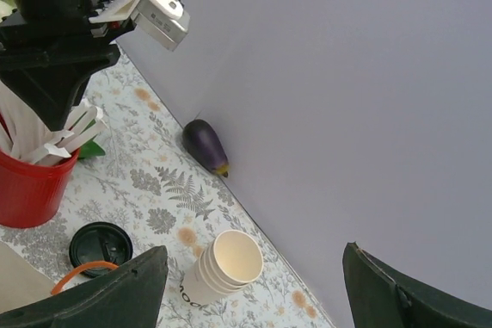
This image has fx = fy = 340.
Input: hmm, the paper bag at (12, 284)... left of my hand or right? Answer in a sentence.
Output: With respect to the fingers, the paper bag is located on the left.
Input: how far do I still have to push forward to be even with the paper bag
Answer in a sentence.
Output: For the fingertips to be even with the paper bag, the arm must advance 4.2 cm.
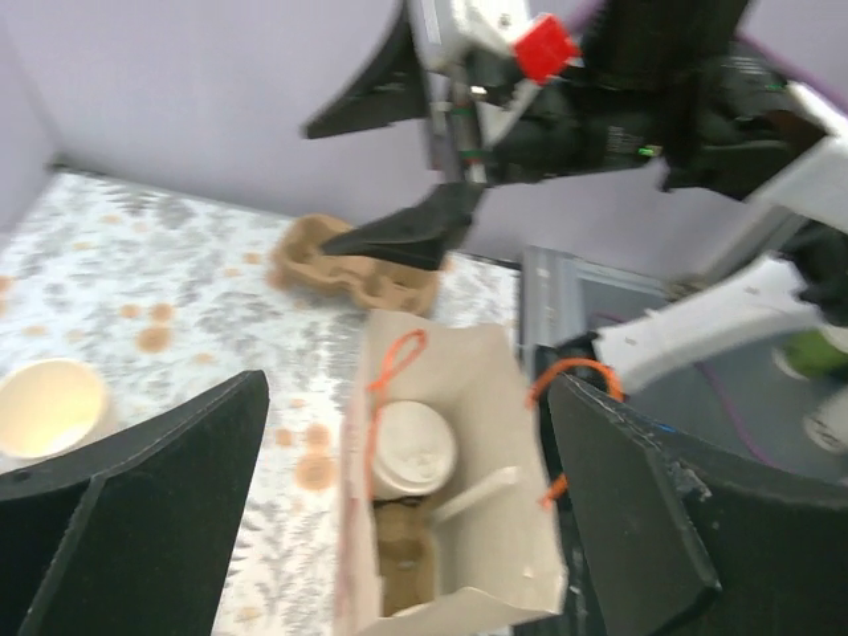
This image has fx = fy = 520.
Input: hmm, the paper bag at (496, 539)... left of my hand or right? Answer in a sentence.
Output: With respect to the fingers, the paper bag is located on the right.
Input: how far do I still have to push forward to be even with the paper bag
Answer in a sentence.
Output: For the fingertips to be even with the paper bag, the arm must advance 5.0 cm.
